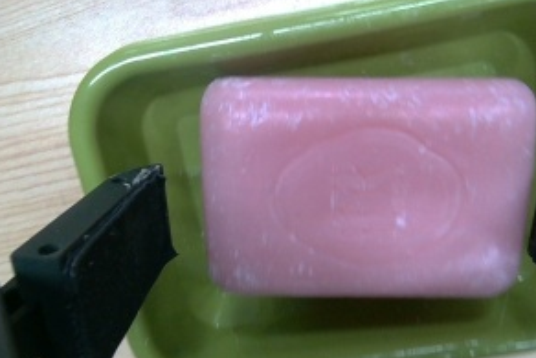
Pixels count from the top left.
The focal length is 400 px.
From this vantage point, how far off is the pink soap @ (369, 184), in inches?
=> Its depth is about 3.4 inches.
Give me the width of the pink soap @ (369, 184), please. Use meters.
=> It's about 0.049 meters across.
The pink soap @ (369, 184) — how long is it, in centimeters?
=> 6.9 centimeters, roughly.
